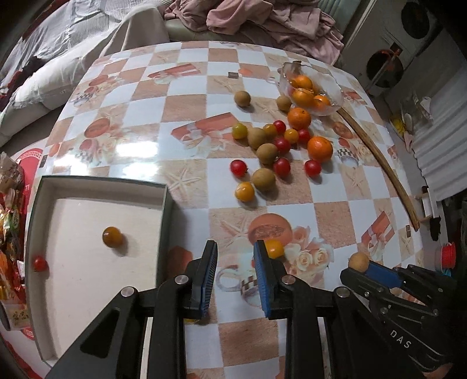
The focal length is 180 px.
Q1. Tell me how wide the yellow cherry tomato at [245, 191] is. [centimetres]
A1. ~2 cm

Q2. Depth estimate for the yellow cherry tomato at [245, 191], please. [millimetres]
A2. ~189 mm

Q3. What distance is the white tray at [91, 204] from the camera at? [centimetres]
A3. ~17 cm

